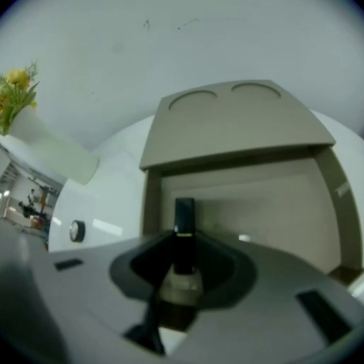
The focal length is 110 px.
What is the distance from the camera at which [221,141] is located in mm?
94

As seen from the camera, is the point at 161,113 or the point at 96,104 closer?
the point at 161,113

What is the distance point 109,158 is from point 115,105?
0.577 feet

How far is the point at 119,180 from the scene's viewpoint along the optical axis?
193mm

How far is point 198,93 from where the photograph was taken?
0.154 meters

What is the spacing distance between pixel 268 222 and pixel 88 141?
68.2cm

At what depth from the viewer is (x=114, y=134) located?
30.5cm

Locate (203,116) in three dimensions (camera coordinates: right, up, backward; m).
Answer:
(0.027, 0.082, -0.119)

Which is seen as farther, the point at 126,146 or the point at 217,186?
the point at 126,146

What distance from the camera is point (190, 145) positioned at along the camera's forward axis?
0.104 meters

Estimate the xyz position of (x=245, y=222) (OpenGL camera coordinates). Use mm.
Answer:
(65, -42, -96)

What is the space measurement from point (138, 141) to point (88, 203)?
0.191m

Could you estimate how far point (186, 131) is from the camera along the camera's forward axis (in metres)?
0.115

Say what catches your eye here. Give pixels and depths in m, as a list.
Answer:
- open beige box (274, 199): 0.093 m
- small makeup bottle (183, 217): 0.109 m

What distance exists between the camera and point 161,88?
217 mm

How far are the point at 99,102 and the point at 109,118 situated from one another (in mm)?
67

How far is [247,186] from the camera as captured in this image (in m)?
0.109

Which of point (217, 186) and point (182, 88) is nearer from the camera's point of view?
point (217, 186)
